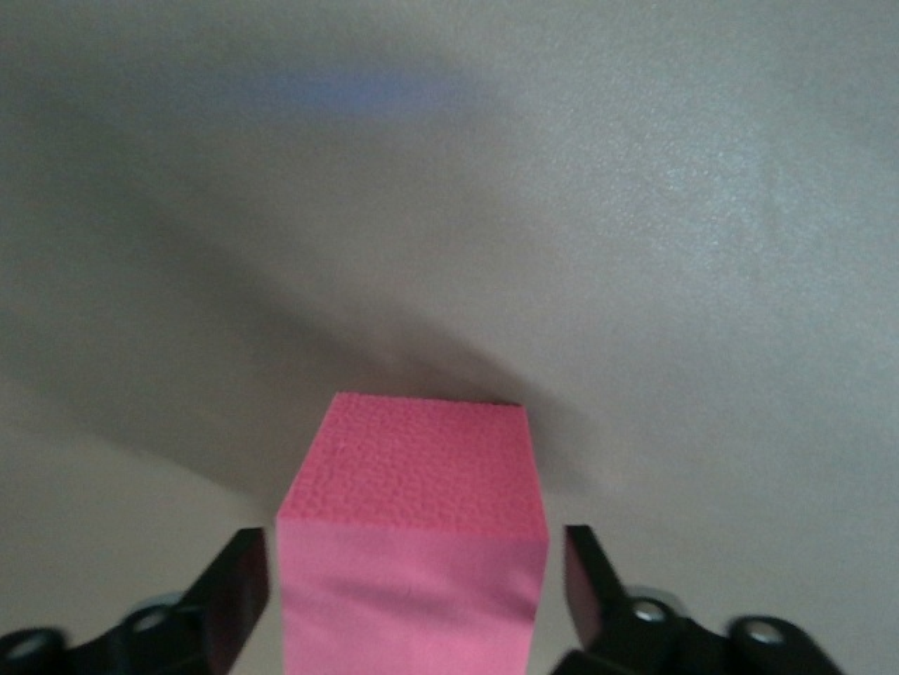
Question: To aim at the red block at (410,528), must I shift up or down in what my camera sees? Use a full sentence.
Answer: Aiming the end effector at the red block at (410,528) requires, in the camera image, a move up.

